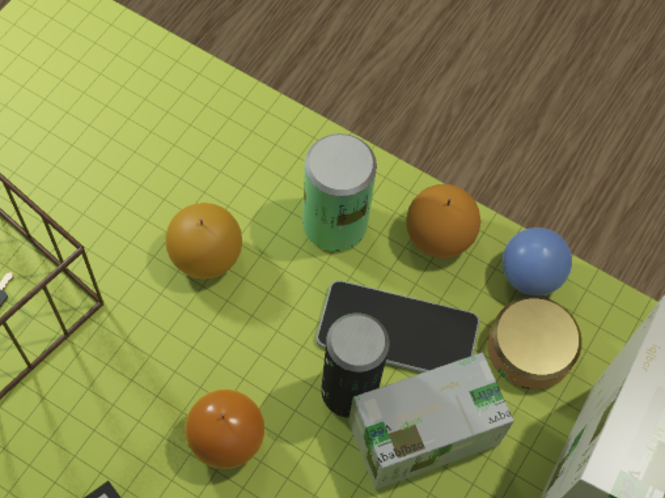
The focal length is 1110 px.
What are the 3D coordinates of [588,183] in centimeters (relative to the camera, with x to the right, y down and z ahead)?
(48.4, -12.4, 210.8)

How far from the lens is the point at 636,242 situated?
6.748 feet

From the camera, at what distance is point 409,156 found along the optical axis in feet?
6.950

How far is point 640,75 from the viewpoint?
87.57 inches

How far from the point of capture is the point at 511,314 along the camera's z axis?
105.0 centimetres

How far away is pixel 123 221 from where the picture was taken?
111.6 centimetres

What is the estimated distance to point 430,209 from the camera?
3.490 ft

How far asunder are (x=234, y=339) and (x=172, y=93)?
290 millimetres

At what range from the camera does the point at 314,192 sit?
101.9cm

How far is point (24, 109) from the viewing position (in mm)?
1169

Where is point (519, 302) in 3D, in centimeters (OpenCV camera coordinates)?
(17.8, 5.1, 105.6)

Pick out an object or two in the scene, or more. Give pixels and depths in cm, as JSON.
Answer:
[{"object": "box", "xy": [629, 437], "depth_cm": 80.8}, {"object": "ball", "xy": [537, 262], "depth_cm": 104.5}]
